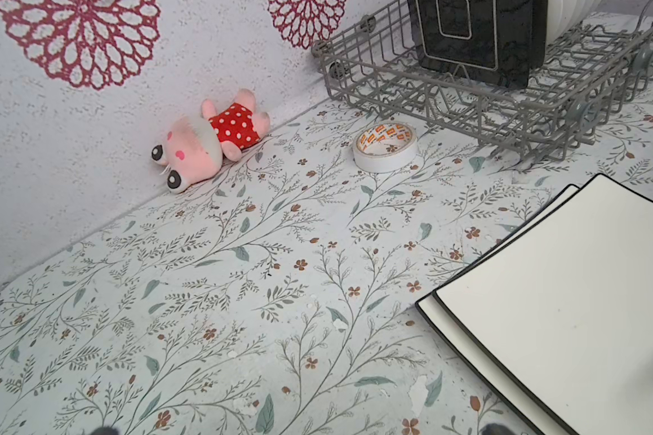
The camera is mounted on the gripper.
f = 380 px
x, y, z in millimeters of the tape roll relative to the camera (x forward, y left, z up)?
(559, -116, 115)
